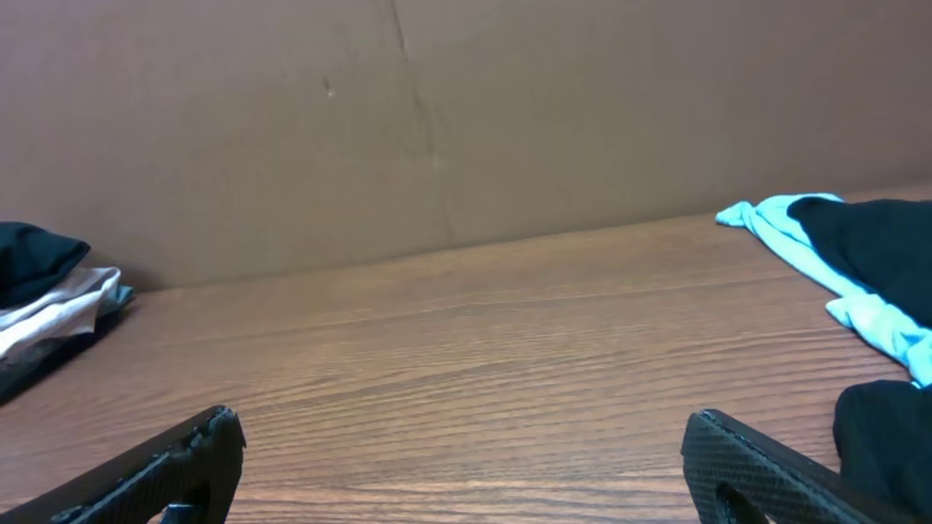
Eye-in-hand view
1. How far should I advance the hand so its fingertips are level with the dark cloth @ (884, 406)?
Approximately 13.6 cm.
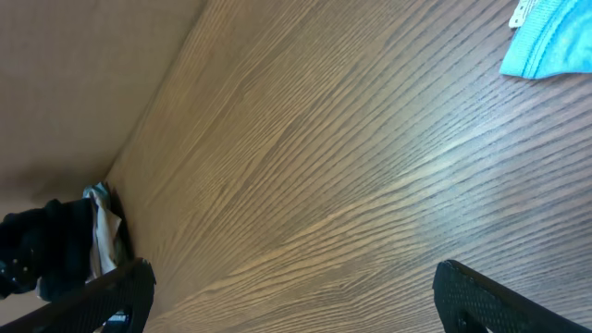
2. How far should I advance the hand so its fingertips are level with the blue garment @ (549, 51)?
Approximately 13.1 cm.
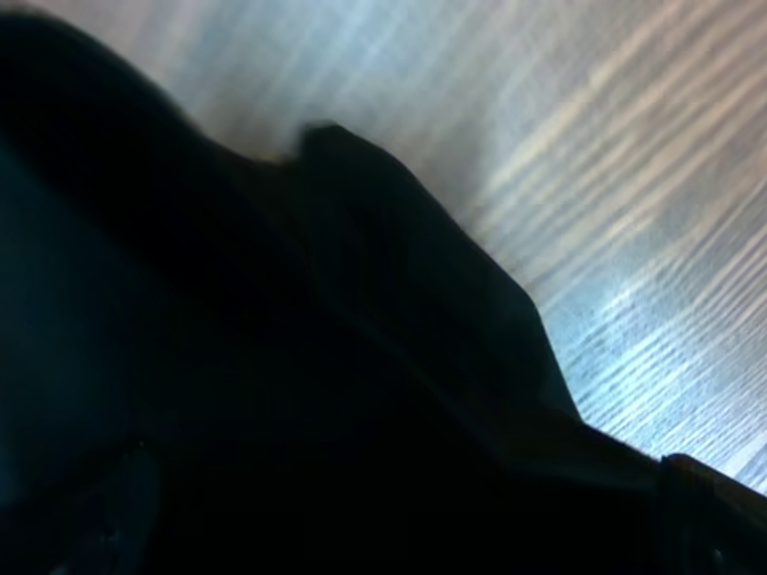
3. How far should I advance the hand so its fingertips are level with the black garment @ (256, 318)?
Approximately 9.0 cm.
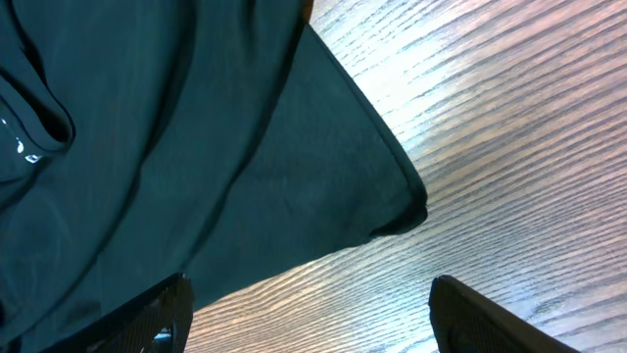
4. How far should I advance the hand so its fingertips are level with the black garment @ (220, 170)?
Approximately 12.9 cm.
